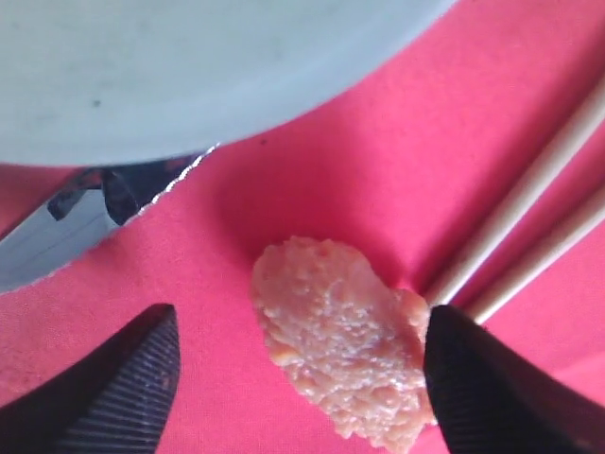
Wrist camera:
Q1. Which sits closer to the camera, the red cloth seen at (311, 181) or pixel (497, 356), in this frame?
A1. Pixel (497, 356) is the nearer one.

Q2. Can you tell how far pixel (93, 327) is from the camera?
A2. Looks like 134 millimetres.

Q3. From where the camera stands, is pixel (44, 255) or pixel (141, 411) closer?
A3. Looks like pixel (141, 411).

Q4. how far apart the metal knife seen at (76, 222) and pixel (394, 304)
A4. About 84 millimetres, straight-line.

Q5. Estimate how far from the lens pixel (456, 283) is.
A5. 137 millimetres or so.

Q6. does the metal knife seen at (76, 222) exceed 80 millimetres in distance from the camera
A6. Yes

Q7. Quick one: depth of pixel (190, 247)?
A7. It's about 127 millimetres away.

Q8. How far is pixel (190, 247) from pixel (93, 327)?
A8. Somewhere around 38 millimetres.

